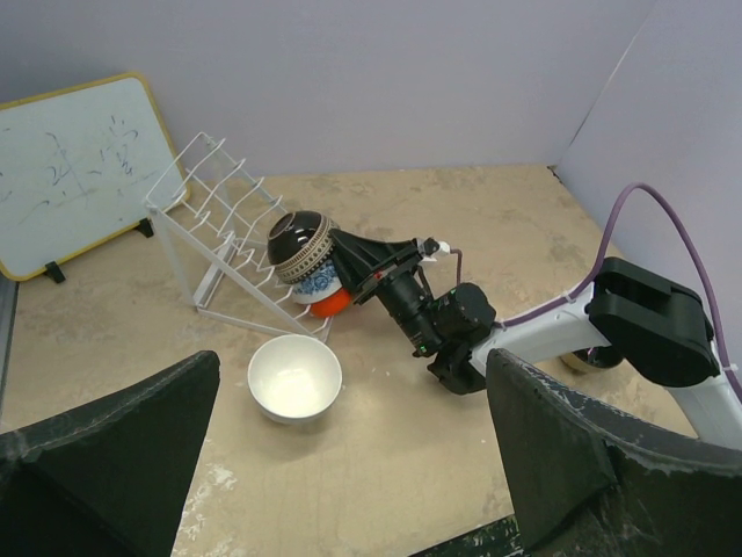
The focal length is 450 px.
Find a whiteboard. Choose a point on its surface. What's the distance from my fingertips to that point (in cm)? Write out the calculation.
Where the fingertips would meet: pixel (351, 358), depth ≈ 14.8 cm
Whiteboard: pixel (84, 150), depth ≈ 65.0 cm
Forward = object depth − fingertip depth = 65.0 − 14.8 = 50.2 cm
Right of the fingertips ≈ -41.9 cm
Down from the fingertips ≈ -21.7 cm
Total distance = √(forward² + right² + down²) = √(50.2² + (-41.9)² + (-21.7)²) = 68.9 cm
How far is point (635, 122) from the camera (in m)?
0.966
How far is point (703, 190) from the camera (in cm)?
84.9
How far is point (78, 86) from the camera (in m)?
0.633
